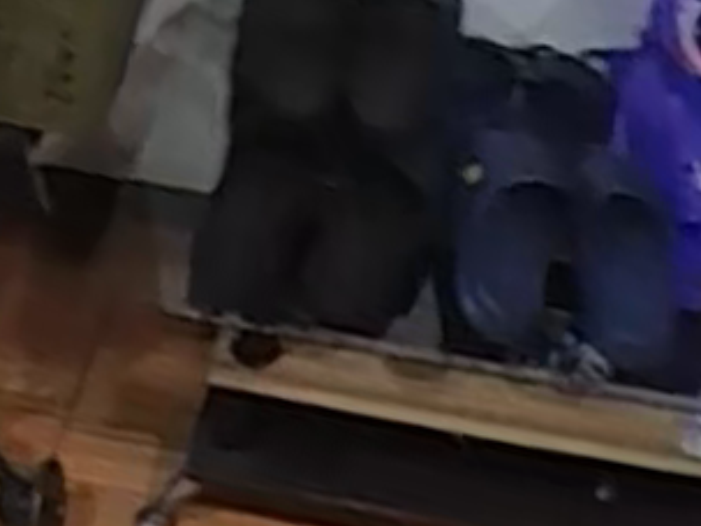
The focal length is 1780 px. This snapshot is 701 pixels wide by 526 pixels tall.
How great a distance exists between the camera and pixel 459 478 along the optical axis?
1.903 m

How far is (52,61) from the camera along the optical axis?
5.148ft

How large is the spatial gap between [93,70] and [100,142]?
55.6 cm

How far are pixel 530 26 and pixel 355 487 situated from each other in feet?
1.748

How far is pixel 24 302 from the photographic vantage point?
2078 mm

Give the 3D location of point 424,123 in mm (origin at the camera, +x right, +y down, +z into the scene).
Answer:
(71, -133, 1704)

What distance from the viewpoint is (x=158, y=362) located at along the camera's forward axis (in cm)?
200.8

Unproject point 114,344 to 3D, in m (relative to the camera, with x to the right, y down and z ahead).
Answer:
(-0.270, 0.092, 2.042)

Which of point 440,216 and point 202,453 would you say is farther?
point 202,453

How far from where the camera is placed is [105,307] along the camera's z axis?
206.9 centimetres

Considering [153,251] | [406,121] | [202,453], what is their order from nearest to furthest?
[406,121] < [202,453] < [153,251]

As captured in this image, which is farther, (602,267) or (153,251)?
(153,251)

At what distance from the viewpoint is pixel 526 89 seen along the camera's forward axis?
1.930m

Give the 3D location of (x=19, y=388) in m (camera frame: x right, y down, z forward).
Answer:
(-0.379, 0.143, 2.046)

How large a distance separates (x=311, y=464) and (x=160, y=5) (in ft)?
1.771

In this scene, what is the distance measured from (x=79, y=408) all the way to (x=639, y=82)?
722 mm

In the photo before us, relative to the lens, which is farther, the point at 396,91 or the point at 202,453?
the point at 202,453

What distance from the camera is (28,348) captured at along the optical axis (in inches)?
81.09

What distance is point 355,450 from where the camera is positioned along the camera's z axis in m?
1.918

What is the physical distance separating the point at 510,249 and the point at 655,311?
0.170m

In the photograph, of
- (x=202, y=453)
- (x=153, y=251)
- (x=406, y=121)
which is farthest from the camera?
(x=153, y=251)

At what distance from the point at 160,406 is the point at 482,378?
415 mm

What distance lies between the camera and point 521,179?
1.717m
